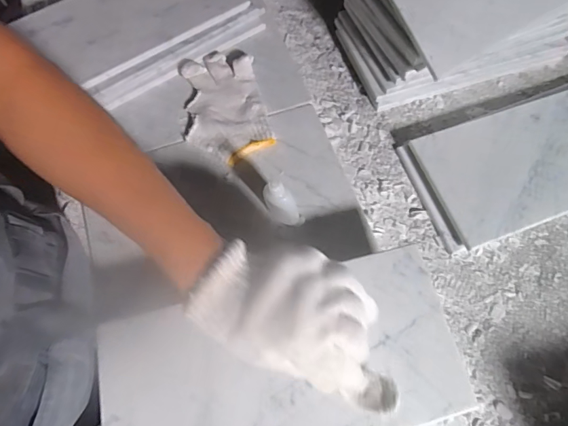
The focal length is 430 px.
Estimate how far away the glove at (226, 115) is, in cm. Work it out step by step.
Edges: (229, 54), (229, 165)
Real size ≈ 14.4 cm
Size in the image = 165 − 54 = 111 px
Distance = focal length × real size / size in the image = 430 × 14.4 / 111 = 55.8 cm
